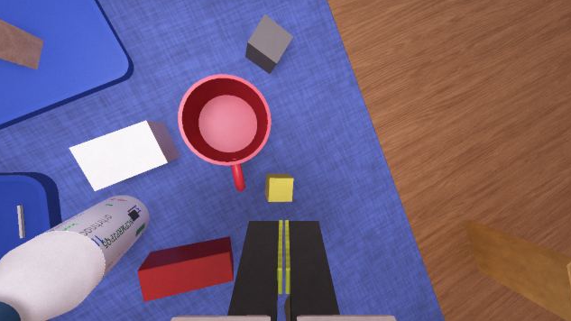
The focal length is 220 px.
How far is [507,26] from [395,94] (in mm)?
833

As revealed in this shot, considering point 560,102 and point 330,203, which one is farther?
point 560,102

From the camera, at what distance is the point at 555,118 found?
58.19 inches

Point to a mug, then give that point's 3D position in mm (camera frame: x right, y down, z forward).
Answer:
(225,122), at (-78, -50, 290)

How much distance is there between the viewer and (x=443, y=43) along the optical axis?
1216mm

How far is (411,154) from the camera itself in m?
1.262

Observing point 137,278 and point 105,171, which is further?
point 137,278

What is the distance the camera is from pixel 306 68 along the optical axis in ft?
1.013

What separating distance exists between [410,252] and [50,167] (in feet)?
1.736

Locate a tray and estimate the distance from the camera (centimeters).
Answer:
(31,207), 25.6 centimeters

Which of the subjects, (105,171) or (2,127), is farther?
(2,127)

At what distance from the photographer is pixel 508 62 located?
1332mm

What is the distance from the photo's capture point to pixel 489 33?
127.5 centimetres

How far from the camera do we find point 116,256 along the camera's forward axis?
0.687 feet

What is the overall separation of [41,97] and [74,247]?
18.8 centimetres

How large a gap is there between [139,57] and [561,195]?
2.544 metres

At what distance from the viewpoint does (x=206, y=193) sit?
0.300 m

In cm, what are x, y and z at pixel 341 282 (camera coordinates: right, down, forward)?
(9.2, 19.9, 36.7)

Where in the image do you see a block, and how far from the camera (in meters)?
(124, 153), 0.220 meters

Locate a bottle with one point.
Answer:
[67, 261]

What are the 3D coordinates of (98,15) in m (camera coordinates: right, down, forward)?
(-0.198, -0.154, 0.238)
